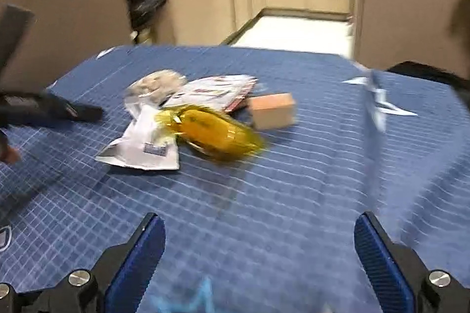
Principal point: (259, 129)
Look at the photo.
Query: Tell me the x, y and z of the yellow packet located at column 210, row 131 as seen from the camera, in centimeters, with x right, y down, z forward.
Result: (-5.0, -0.5, 30.2)
